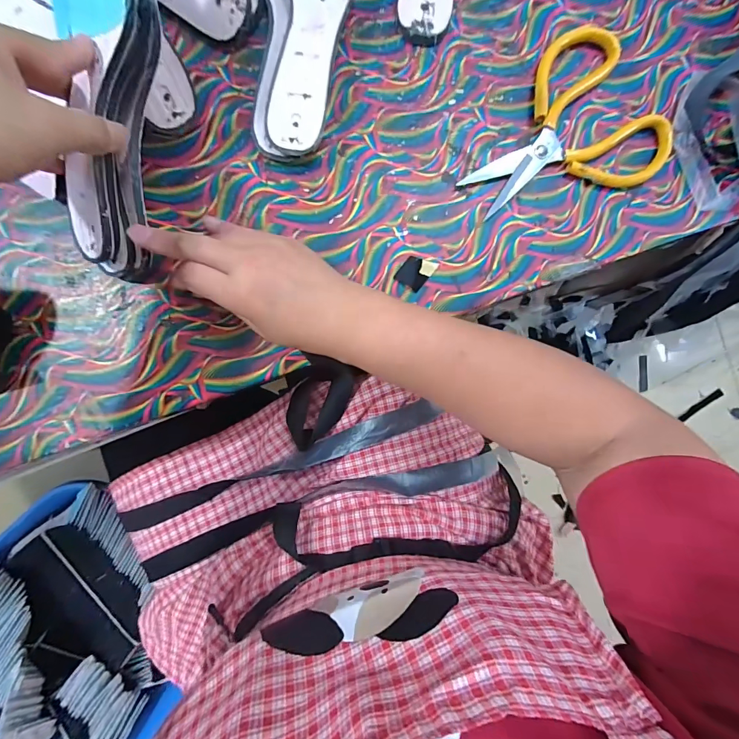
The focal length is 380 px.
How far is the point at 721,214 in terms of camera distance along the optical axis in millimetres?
349

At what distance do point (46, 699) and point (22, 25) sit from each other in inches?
45.49

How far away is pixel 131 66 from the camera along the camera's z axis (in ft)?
0.784

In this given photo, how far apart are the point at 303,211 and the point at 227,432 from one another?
255 mm

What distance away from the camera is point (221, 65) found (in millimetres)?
312

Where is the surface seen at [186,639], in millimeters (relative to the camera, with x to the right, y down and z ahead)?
(-185, 273, 382)

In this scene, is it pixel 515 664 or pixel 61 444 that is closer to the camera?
pixel 515 664

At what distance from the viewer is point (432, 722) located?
143mm

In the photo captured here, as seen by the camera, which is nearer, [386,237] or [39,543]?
[386,237]

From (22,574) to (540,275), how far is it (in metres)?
1.121

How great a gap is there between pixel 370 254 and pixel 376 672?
28.1cm

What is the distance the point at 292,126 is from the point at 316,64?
0.158ft

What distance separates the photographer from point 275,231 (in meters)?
0.315

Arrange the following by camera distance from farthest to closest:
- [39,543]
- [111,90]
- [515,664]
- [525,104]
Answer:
[39,543]
[525,104]
[111,90]
[515,664]

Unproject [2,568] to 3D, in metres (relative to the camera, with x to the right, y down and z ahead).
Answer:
(-0.765, 0.416, 0.788)

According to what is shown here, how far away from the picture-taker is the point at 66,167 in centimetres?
26.3

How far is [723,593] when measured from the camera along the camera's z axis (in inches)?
6.75

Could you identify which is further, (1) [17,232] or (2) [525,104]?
(2) [525,104]

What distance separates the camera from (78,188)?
0.263 m

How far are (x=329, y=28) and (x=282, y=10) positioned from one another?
0.043 metres

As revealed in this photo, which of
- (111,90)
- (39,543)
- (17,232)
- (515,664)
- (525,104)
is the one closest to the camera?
(515,664)

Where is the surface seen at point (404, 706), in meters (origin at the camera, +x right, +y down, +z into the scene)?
(0.015, 0.139, 0.156)

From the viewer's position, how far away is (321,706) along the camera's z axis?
0.174 m
